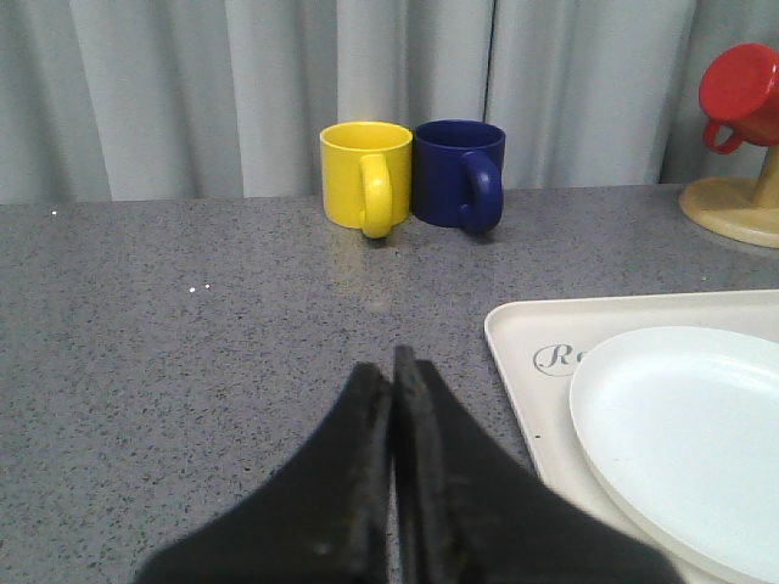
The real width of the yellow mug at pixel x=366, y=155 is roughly 8.3 cm.
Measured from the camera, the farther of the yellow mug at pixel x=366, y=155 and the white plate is the yellow mug.
